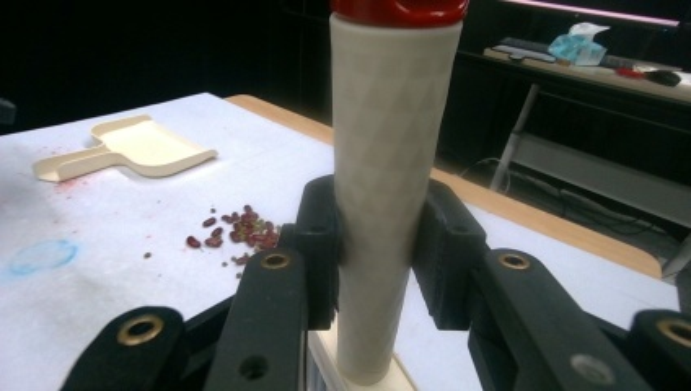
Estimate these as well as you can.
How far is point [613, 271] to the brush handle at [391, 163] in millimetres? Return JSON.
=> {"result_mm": 448}
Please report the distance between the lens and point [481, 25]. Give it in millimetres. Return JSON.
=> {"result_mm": 1676}
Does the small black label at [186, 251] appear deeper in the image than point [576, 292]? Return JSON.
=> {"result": null}
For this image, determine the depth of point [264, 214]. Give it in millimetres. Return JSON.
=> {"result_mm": 412}
